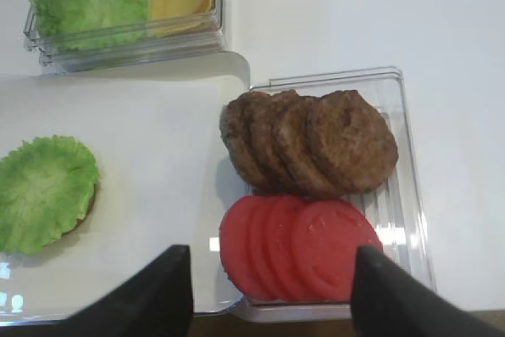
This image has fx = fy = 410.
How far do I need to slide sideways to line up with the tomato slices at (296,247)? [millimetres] 19 mm to the right
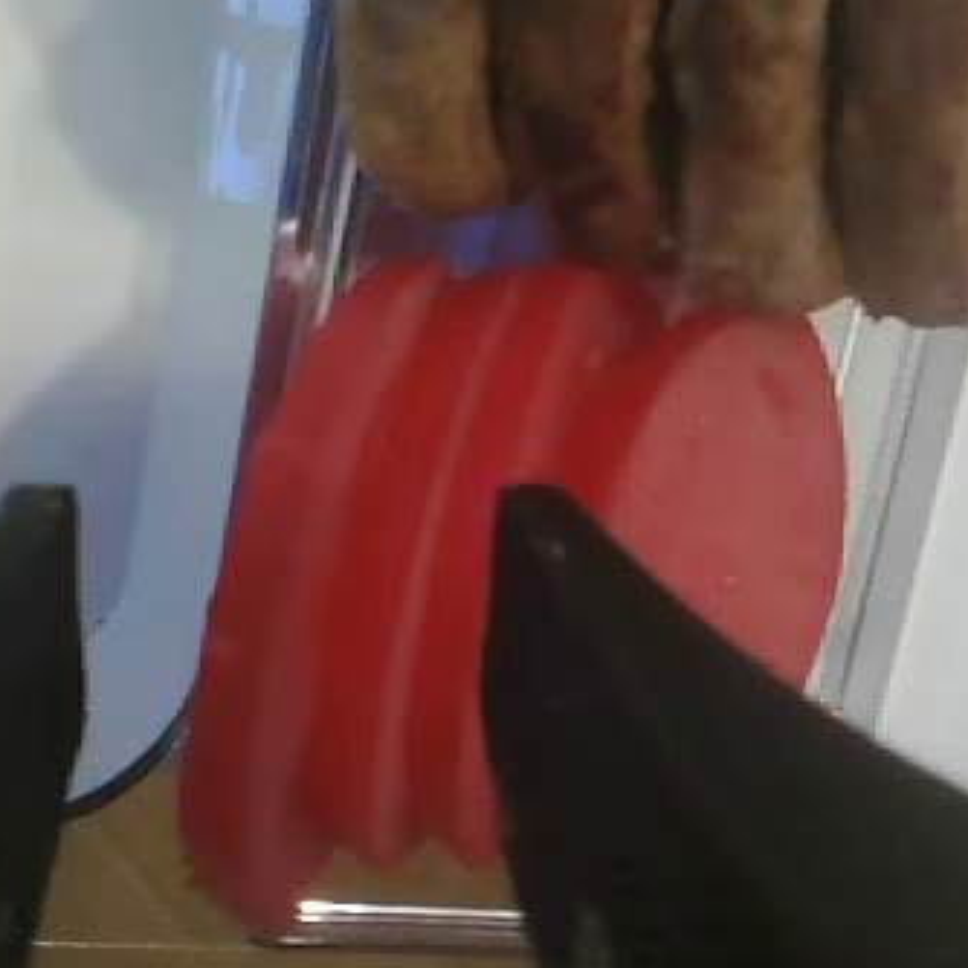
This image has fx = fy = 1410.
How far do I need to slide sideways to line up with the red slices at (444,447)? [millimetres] 17 mm to the right
